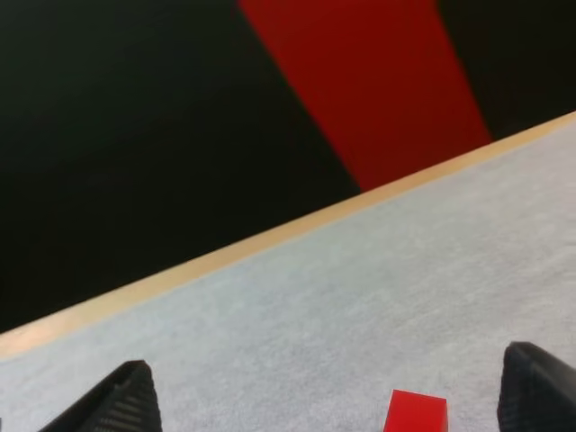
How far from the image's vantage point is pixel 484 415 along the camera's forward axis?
46.9 cm

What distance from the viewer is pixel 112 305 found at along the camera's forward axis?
681mm

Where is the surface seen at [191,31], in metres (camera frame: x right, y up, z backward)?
(-0.169, 0.303, -0.862)

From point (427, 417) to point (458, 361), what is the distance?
0.137 m

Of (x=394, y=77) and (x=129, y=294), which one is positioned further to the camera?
(x=394, y=77)

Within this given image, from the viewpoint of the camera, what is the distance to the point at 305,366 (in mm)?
546

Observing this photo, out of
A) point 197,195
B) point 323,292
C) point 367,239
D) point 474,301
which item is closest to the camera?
point 474,301

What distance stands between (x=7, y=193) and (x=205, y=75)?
1.210 feet

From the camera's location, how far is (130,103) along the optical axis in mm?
883

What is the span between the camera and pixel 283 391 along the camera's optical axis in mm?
527

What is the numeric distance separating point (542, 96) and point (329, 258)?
796mm

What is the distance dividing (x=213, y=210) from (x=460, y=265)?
0.547 meters

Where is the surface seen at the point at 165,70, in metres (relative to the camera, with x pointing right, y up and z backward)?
(-0.214, 0.247, -0.877)

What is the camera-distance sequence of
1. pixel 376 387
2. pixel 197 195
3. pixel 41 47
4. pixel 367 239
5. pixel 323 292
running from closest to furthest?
pixel 376 387 < pixel 323 292 < pixel 367 239 < pixel 41 47 < pixel 197 195

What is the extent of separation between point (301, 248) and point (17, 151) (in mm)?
488

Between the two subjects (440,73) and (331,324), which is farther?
(440,73)

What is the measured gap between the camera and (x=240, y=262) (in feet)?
2.287

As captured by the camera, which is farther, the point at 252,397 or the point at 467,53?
the point at 467,53

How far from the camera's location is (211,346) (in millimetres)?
591

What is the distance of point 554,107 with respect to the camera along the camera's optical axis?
4.052 ft

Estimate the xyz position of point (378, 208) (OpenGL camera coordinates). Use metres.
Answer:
(0.105, 0.023, -0.732)

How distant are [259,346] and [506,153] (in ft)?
1.479

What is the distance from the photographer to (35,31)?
2.575 ft
